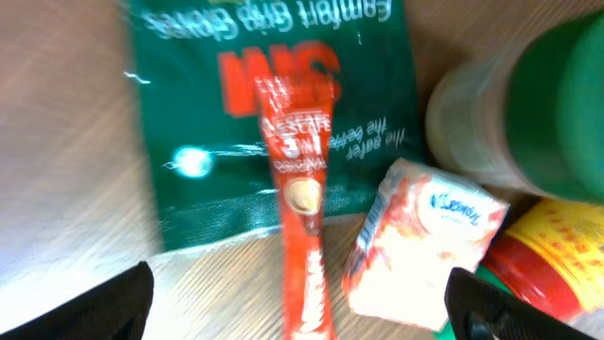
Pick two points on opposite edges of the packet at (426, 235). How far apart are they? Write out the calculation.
Real size ≈ 8.0 cm
Endpoints: (390, 319), (453, 175)
Size in the image = √((453 - 390)² + (319 - 175)²) = 157 px
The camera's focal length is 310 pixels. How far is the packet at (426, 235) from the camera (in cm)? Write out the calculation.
Depth = focal length × real size / size in the image = 310 × 8.0 / 157 = 15.8 cm
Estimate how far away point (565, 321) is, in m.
0.148
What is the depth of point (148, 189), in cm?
17.3
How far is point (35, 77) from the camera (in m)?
0.164
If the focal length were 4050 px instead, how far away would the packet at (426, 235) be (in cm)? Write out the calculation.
Depth = focal length × real size / size in the image = 4050 × 8.0 / 157 = 206.4 cm
